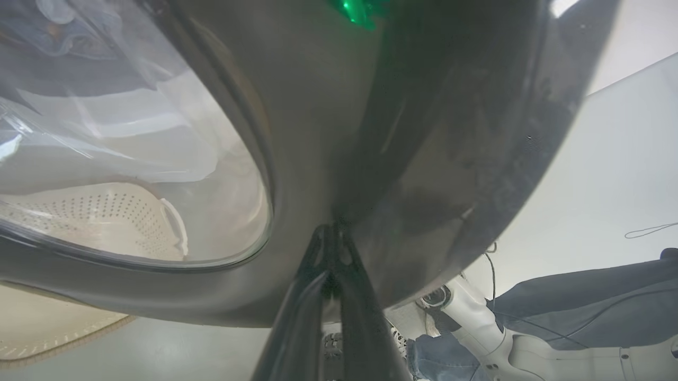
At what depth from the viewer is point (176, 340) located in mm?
491

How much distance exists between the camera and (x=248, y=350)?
0.57 metres

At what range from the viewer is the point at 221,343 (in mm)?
540

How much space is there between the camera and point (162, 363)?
461 millimetres

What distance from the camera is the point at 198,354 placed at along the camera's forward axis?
0.51 m

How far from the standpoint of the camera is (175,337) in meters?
0.49

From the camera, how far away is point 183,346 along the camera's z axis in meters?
0.49
